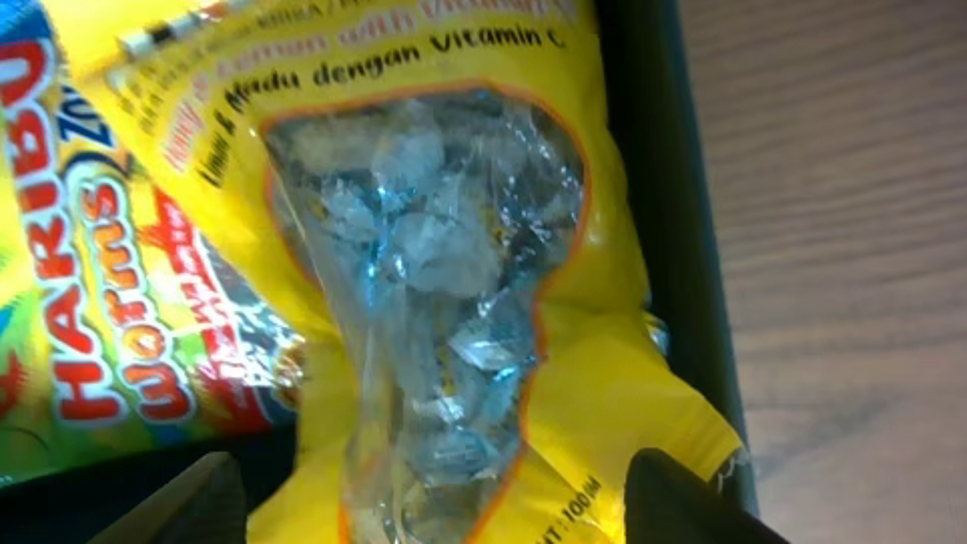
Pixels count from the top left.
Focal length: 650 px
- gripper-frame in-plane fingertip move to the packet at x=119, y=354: 83 mm left; 23 mm down
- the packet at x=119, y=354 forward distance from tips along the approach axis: 75 mm
